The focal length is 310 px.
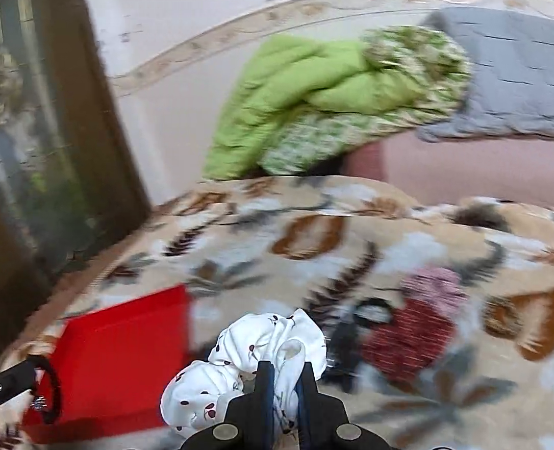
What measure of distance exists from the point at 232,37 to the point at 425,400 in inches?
42.43

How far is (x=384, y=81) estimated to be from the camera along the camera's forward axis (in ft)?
1.910

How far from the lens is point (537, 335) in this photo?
26.0 centimetres

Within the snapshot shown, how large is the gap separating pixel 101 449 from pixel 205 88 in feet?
3.545

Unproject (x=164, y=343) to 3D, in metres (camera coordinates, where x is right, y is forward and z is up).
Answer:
(-0.157, 0.388, -0.157)

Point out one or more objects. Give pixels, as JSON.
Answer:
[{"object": "white spotted fabric scrunchie", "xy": [255, 359]}, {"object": "leopard-print ring", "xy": [498, 316]}]

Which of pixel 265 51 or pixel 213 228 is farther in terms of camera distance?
pixel 265 51

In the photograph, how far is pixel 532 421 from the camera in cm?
16.9

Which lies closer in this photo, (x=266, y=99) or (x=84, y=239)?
(x=266, y=99)

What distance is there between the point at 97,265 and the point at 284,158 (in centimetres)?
53.5

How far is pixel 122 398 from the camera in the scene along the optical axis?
0.299m

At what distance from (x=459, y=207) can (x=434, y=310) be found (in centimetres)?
34.7

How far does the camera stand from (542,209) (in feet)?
1.530

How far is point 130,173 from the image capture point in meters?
1.169

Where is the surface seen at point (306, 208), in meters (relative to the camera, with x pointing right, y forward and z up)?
(0.059, 0.637, 0.033)

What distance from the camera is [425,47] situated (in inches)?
21.35

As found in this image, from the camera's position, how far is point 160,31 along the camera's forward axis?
0.977 m

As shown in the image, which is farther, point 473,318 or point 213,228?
point 213,228
